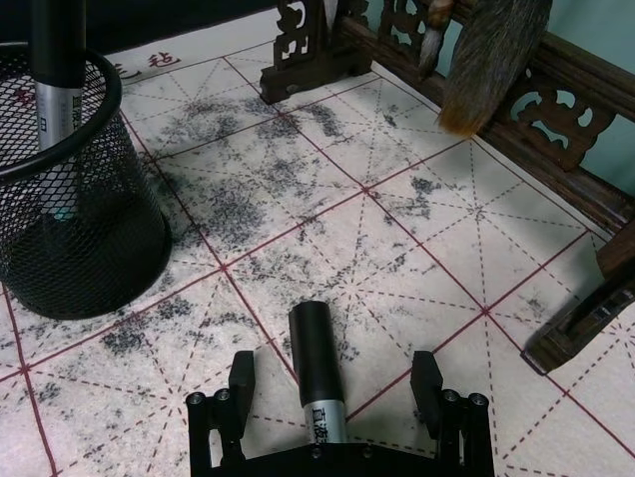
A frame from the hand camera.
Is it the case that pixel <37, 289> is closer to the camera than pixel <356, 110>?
yes
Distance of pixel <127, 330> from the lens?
~7.6 in
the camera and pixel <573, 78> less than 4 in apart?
no
